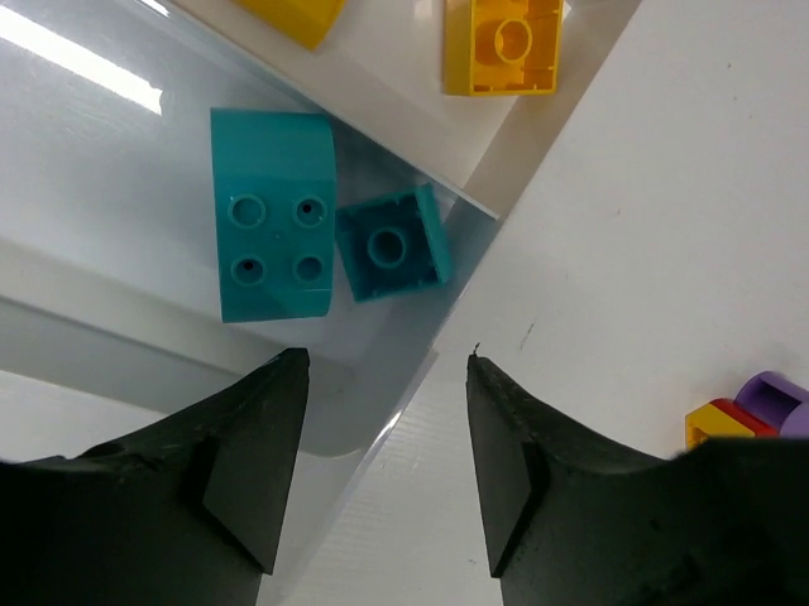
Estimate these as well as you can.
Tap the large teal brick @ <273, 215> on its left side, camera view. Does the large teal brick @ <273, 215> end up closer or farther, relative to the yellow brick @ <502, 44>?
closer
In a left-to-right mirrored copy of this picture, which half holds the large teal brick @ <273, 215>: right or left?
right
